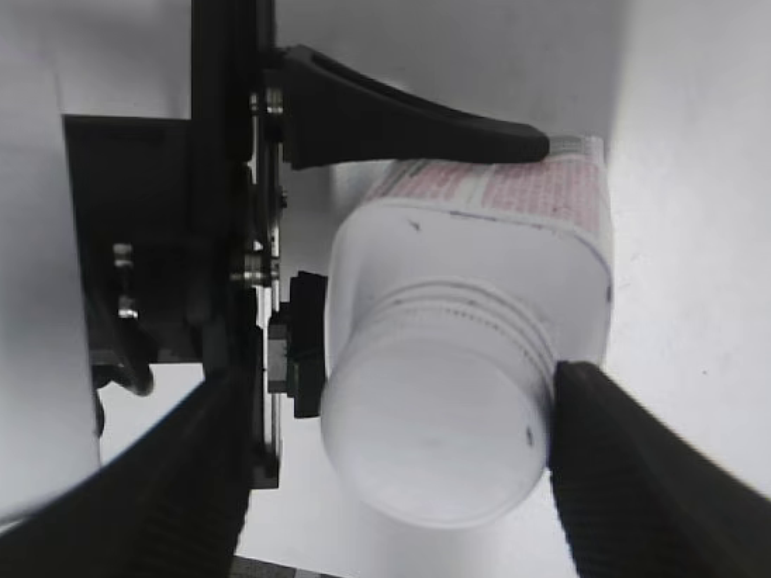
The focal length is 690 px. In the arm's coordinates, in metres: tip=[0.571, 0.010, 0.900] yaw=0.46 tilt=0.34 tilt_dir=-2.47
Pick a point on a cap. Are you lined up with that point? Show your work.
Cap: at (405, 453)
Spot straight below the gripper: (401, 417)
Offset right in the image ≈ 0.002 m
Offset up in the image ≈ -0.003 m
Image right, in the arm's axes = (cos(yaw), sin(yaw)) = (cos(0.46), sin(0.46)) = (0.896, 0.444)
Image up, in the arm's axes = (-sin(yaw), cos(yaw)) = (-0.444, 0.896)
Move = offset right · image right + offset up · image up = 0.002 · (0.896, 0.444) + (-0.003) · (-0.444, 0.896) = (0.003, -0.002) m
Target = tip + move = (0.571, 0.010) + (0.003, -0.002) = (0.574, 0.008) m
Distance to move = √(0.003² + (-0.002)²) = 0.004 m
Lined up (within 0.02 m)? 0.004 < 0.02, so yes
